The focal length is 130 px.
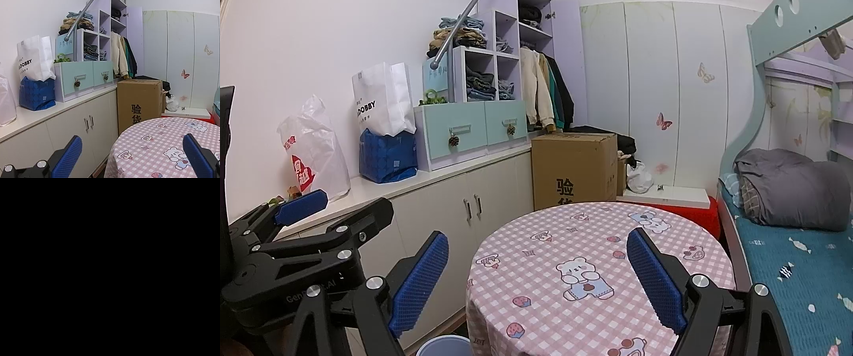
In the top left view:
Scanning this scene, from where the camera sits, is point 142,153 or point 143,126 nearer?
point 142,153

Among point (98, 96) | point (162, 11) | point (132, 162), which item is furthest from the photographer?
point (162, 11)

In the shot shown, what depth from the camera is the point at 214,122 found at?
1269mm

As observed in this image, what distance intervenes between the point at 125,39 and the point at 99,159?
59.99 inches

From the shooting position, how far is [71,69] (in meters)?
0.999

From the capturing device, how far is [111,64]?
4.985 ft

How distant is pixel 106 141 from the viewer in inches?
51.26

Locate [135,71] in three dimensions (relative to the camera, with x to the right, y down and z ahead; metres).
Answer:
(0.324, -0.230, 1.707)

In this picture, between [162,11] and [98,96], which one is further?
[162,11]

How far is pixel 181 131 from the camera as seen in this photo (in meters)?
0.555

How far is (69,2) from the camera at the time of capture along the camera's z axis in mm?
1270

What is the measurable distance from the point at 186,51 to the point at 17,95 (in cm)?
207.3

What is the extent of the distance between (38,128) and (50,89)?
336mm

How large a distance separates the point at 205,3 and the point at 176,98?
1.628 metres

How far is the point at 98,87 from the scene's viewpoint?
4.427ft

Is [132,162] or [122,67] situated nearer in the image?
[132,162]

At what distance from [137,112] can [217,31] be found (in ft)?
5.480

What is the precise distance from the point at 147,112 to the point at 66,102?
2.657 ft

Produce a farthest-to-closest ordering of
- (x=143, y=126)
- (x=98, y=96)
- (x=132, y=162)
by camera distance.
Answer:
(x=98, y=96) > (x=143, y=126) > (x=132, y=162)

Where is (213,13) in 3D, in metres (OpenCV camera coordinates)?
(1.461, -1.206, 1.287)

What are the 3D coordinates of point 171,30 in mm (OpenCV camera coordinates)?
(868, -886, 1667)

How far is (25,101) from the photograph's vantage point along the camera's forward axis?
0.848 metres

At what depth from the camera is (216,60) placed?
1409 millimetres
